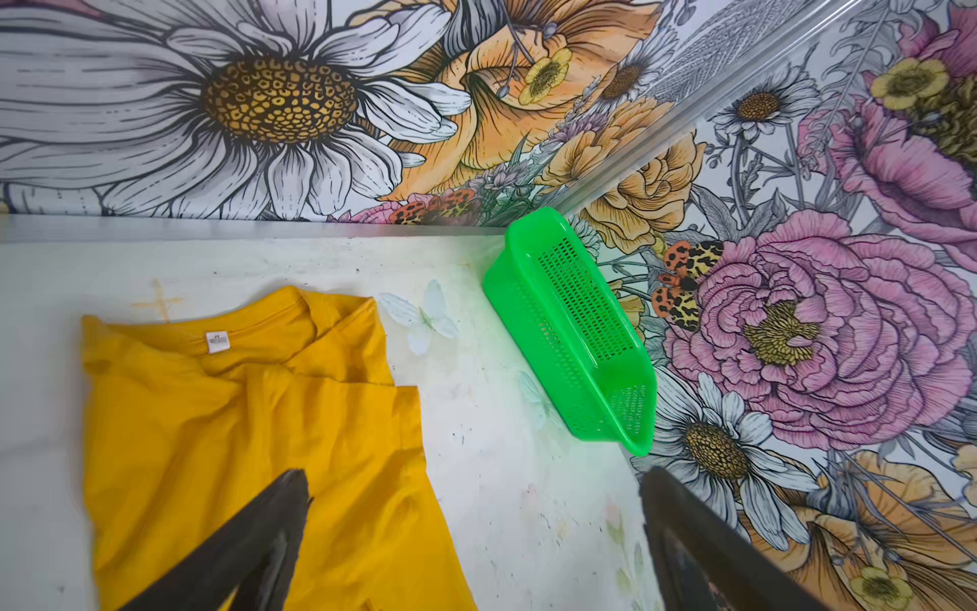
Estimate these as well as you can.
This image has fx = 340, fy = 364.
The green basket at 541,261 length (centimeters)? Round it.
36cm
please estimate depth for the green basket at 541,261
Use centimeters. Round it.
69cm
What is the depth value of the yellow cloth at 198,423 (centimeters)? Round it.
24cm
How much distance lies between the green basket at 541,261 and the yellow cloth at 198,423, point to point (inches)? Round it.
23in
